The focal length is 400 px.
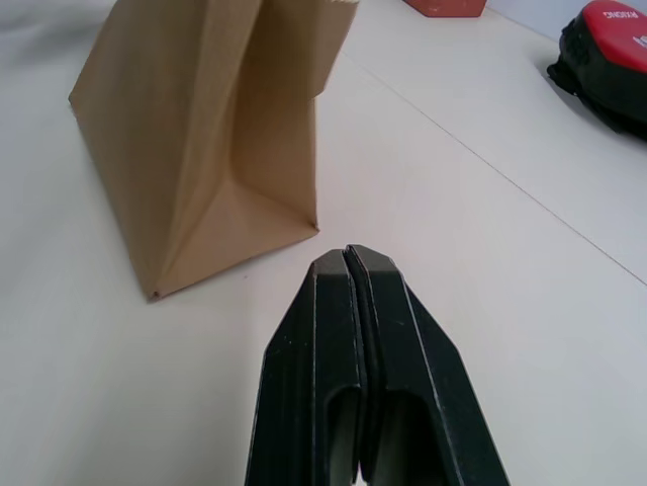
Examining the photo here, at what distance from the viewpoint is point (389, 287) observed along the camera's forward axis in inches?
2.82

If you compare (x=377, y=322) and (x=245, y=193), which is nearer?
(x=377, y=322)

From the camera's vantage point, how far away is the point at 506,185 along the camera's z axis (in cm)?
30.7

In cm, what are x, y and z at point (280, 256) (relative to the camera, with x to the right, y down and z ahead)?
(-2.0, 0.7, 21.0)

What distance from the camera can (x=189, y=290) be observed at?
0.619 ft

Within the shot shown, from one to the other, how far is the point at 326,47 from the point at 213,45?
3.8 centimetres

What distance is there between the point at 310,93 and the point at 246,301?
0.320 ft

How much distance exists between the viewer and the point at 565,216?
0.959ft

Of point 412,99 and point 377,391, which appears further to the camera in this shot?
point 412,99

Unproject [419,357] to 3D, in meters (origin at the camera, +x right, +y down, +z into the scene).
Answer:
(0.015, 0.018, 0.061)

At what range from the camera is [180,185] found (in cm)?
16.3

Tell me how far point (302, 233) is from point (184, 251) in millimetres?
63

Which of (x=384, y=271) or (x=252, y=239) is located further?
(x=252, y=239)

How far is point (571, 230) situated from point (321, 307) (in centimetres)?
28.1

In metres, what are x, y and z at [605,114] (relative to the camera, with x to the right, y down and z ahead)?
(0.305, -0.135, 0.418)

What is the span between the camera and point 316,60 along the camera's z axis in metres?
0.143

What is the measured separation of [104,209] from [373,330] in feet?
0.665

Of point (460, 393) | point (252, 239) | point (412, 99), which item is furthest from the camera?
point (412, 99)

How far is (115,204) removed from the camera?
207 mm

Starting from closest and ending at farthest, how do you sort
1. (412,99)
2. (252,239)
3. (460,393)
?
(460,393)
(252,239)
(412,99)

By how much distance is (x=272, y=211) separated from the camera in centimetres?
21.6

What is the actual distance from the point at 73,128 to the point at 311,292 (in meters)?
0.270

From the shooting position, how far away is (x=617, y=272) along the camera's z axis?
26.1 centimetres
